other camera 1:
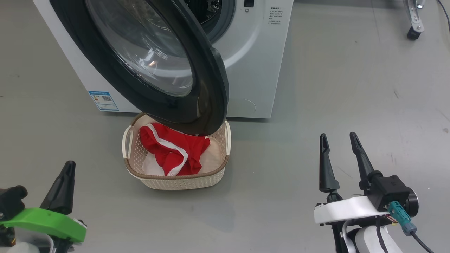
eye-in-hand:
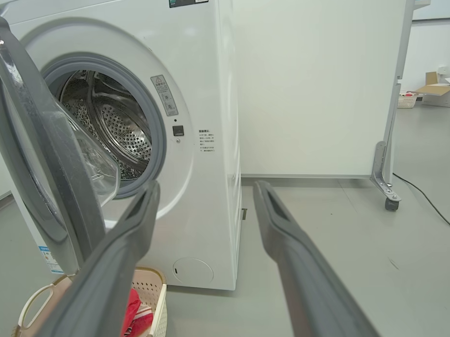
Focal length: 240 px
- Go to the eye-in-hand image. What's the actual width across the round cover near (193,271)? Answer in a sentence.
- My estimate is 9.7 centimeters.
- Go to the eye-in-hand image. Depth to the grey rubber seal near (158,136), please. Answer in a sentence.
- It's 46.1 centimeters away.
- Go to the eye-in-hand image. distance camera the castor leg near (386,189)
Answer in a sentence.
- That's 84.1 centimeters.
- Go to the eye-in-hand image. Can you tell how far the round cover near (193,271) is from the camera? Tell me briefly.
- Roughly 57.0 centimeters from the viewpoint.
